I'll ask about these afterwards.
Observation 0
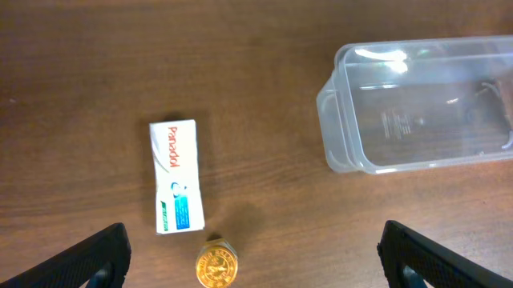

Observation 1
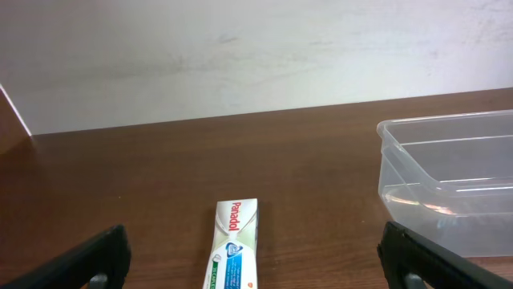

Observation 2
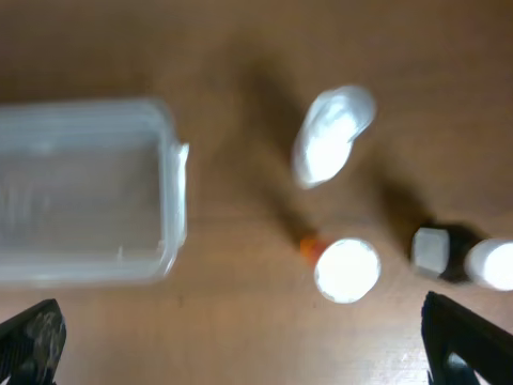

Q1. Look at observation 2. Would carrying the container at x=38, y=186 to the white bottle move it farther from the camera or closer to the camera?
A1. Closer

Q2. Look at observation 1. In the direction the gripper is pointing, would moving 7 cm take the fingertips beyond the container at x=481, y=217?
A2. No

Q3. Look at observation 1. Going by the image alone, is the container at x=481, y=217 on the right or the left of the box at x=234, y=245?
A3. Right

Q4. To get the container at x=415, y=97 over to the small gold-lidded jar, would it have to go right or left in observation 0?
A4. Left

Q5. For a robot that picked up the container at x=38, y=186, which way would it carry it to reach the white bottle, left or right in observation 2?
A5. Right

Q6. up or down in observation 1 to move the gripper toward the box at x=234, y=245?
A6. Down

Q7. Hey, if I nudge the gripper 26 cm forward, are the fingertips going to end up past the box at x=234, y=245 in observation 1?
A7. Yes

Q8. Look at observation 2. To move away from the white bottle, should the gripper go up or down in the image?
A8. Down

